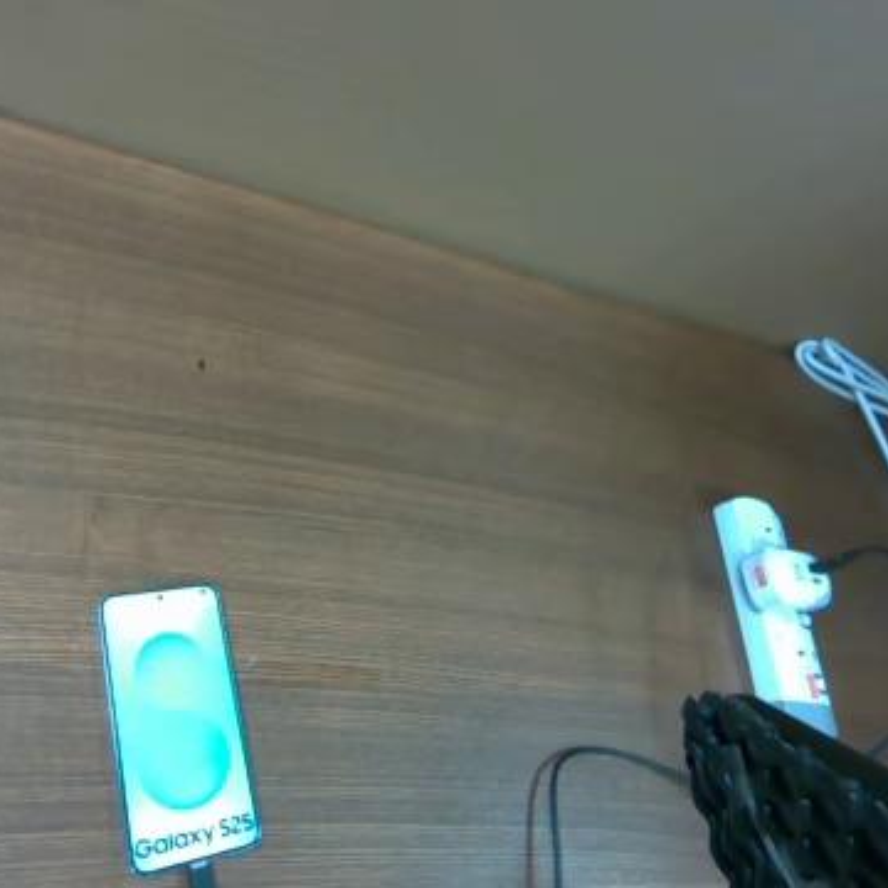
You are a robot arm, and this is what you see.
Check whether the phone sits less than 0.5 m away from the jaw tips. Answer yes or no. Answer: Yes.
